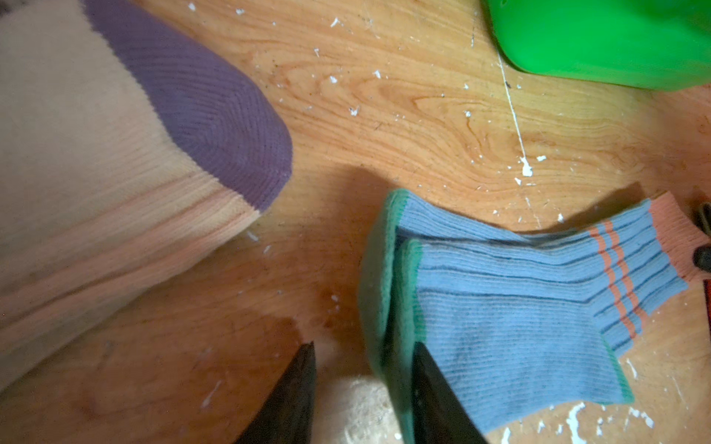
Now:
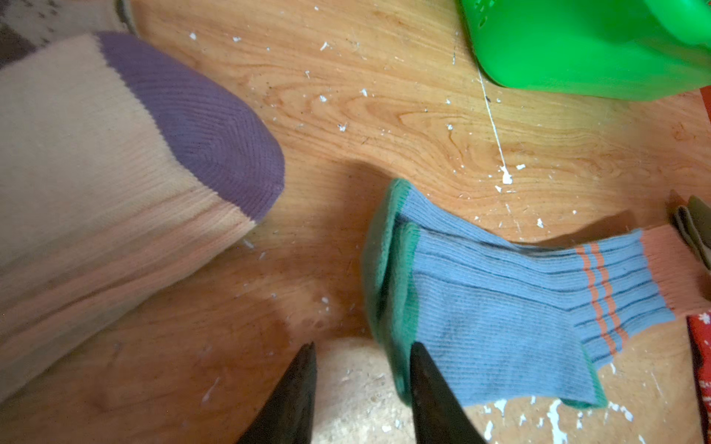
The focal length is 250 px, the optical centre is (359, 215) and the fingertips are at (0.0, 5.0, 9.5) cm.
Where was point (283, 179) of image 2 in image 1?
[291, 165]
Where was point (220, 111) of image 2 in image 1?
[220, 86]
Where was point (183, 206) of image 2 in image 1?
[181, 193]
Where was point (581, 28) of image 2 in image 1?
[620, 3]
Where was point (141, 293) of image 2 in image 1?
[133, 289]
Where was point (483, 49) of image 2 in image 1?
[504, 30]
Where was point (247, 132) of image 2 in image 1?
[251, 111]
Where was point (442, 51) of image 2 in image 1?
[460, 31]
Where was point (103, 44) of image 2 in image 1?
[88, 6]
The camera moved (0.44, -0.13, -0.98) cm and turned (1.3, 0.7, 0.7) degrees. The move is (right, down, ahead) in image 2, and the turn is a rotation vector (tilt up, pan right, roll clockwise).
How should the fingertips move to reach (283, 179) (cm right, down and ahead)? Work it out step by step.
In image 1: (291, 165)
Lens distortion: small
Without the rotation = (291, 165) rotated by (-1.3, -0.7, -0.7) degrees = (287, 172)
Disparity in y = 172 - 179 = -7 px, too small to triangulate
Depth ≈ 9.9 cm
Right of the camera = (x - centre x) · depth / focal length = (283 - 359) · 9.9 / 250 = -3.0 cm
Down from the camera = (y - centre y) · depth / focal length = (179 - 215) · 9.9 / 250 = -1.4 cm
Offset = (right, down, depth) - fingertips = (-3.0, -1.4, 9.9) - (0.0, 5.0, 9.5) = (-3.0, -6.4, 0.4) cm
If I closed now, would that point be between the fingertips? no
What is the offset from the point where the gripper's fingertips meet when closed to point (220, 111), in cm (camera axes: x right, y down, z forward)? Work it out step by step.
In image 1: (220, 86)
Lens distortion: small
Without the rotation = (220, 86) rotated by (-1.3, -0.7, -0.7) degrees = (216, 94)
Disparity in y = 94 - 111 = -17 px
Pixels from centre = 94 - 215 = -121 px
Depth = (focal length · move down - pixels from centre · move ahead) / disparity = (250 · (-0.13) - (-121) · (-0.98)) / (-17) = (-32.5 - 118.58) / (-17) = -151.08 / (-17) = 8.9 cm
Right of the camera ≈ -5.0 cm
Down from the camera ≈ -3.5 cm
Offset = (right, down, depth) - fingertips = (-5.0, -3.5, 8.9) - (0.0, 5.0, 9.5) = (-5.0, -8.5, -0.6) cm
If I closed now, would that point be between the fingertips? no
